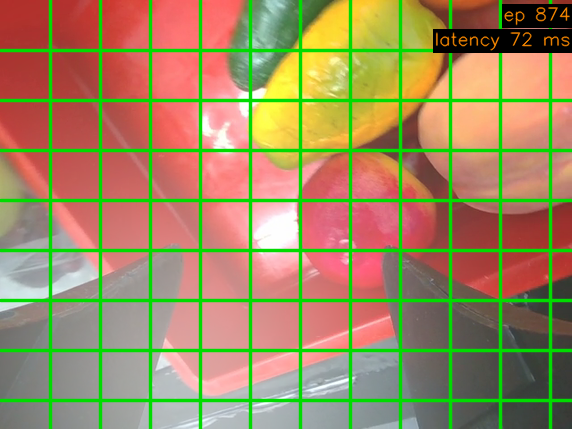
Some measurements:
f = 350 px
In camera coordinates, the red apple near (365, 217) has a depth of 171 mm.
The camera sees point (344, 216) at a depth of 175 mm.
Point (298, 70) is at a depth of 157 mm.
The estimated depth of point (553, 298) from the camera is 179 mm.
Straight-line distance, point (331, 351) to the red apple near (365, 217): 78 mm.
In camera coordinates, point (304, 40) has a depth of 157 mm.
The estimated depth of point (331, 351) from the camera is 191 mm.
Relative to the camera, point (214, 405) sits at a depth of 355 mm.
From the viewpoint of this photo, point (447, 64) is 180 mm away.
